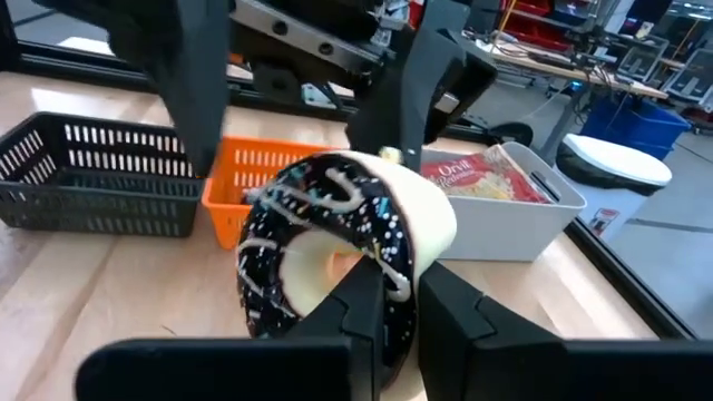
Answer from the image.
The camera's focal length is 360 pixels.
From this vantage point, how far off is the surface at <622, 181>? It's 1.41 meters away.
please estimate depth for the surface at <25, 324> 0.22 meters, roughly.
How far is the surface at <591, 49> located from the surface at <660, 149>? Best guess: 0.87 meters.
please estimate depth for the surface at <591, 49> The surface at <591, 49> sits about 2.56 meters away.
